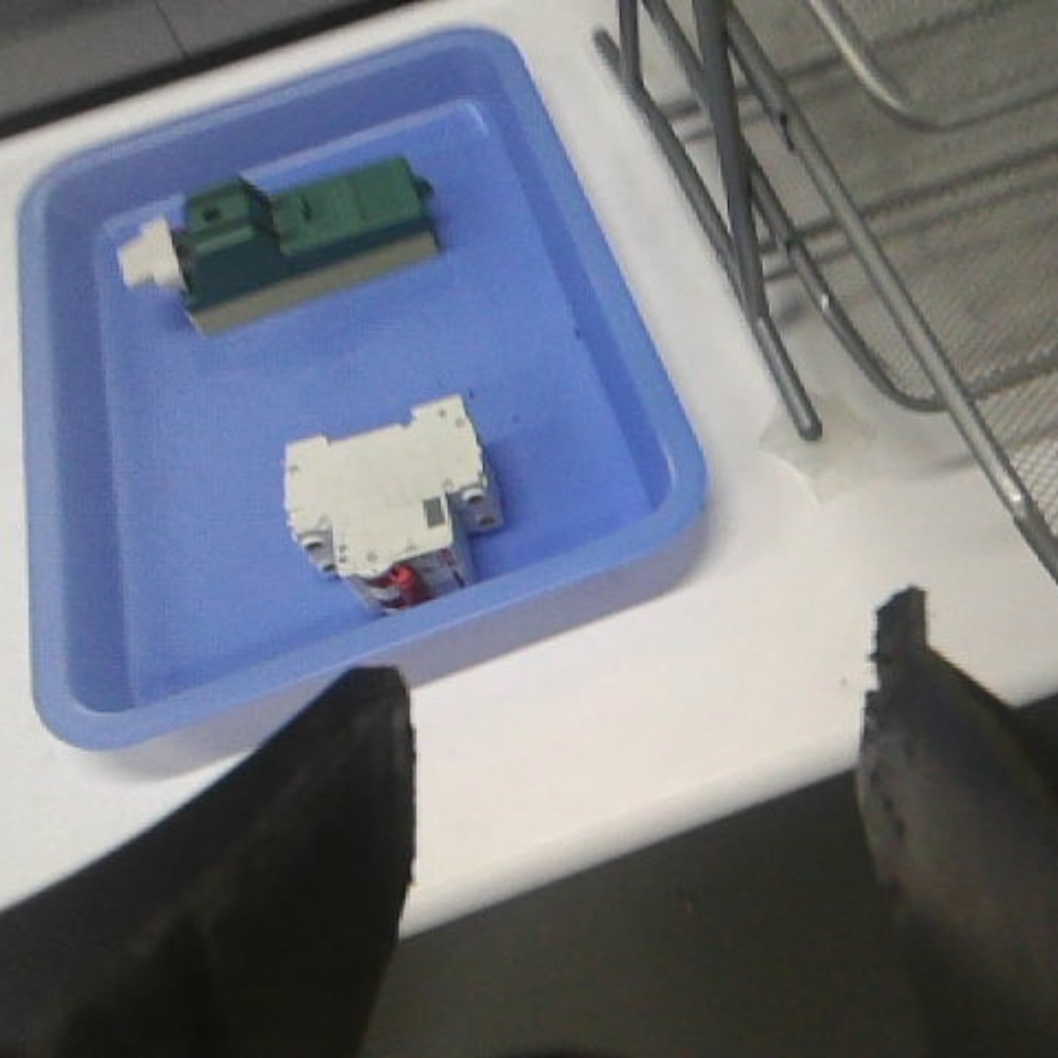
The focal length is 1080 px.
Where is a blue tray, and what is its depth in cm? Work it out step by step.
Position in the image: (179, 607)
Opposite edges: (28, 490), (627, 292)
Span in the image = √((627 - 28)² + (490 - 292)²) = 631 px
True span ≈ 25.9 cm
Depth = focal length × true span / span in the image = 1080 × 25.9 / 631 = 44.3 cm
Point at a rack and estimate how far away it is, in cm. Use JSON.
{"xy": [968, 177], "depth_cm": 49.7}
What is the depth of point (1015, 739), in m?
0.09
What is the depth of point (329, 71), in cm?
56.3
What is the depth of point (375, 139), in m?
0.57
